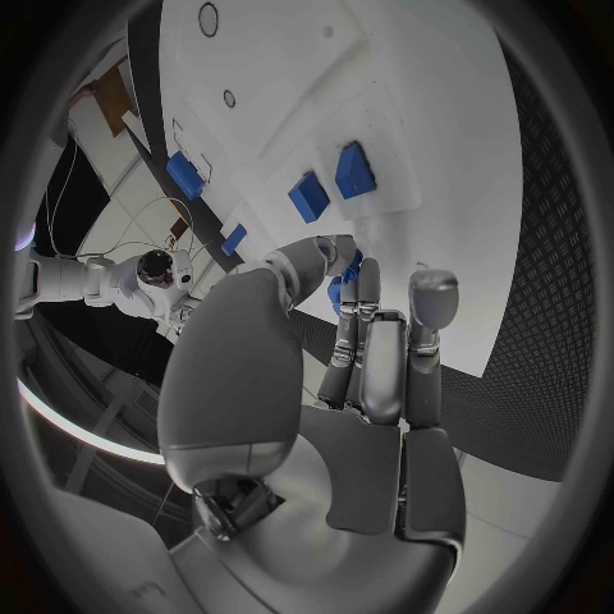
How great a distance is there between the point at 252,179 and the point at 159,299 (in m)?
0.242

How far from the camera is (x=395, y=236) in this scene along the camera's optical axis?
0.347 ft

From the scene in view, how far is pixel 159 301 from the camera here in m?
0.238

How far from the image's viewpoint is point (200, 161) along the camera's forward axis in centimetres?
14.6

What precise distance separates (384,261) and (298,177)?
0.083 metres

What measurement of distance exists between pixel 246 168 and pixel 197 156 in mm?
65

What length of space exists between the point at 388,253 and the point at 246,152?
14.0 centimetres

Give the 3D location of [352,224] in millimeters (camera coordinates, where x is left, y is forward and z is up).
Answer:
(-32, 124, 50)

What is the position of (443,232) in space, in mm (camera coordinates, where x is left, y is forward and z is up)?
(-78, 80, 35)

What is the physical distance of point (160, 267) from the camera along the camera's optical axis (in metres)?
0.230

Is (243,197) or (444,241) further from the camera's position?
(243,197)

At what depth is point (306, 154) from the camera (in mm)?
92

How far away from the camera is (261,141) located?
0.102 m

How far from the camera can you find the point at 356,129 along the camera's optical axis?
66 mm

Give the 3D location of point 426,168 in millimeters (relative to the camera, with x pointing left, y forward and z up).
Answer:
(-56, 63, 54)

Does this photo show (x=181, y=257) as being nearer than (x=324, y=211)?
No

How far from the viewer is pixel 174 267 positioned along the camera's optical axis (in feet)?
0.766

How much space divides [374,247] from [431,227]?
4.8 cm

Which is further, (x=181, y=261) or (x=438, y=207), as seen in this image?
(x=181, y=261)

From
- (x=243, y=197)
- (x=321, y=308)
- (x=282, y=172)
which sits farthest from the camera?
(x=321, y=308)

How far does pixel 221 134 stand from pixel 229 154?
20 mm

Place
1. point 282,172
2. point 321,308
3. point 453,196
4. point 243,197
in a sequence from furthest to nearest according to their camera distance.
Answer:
point 321,308 → point 243,197 → point 282,172 → point 453,196

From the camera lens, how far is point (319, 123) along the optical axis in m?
0.074
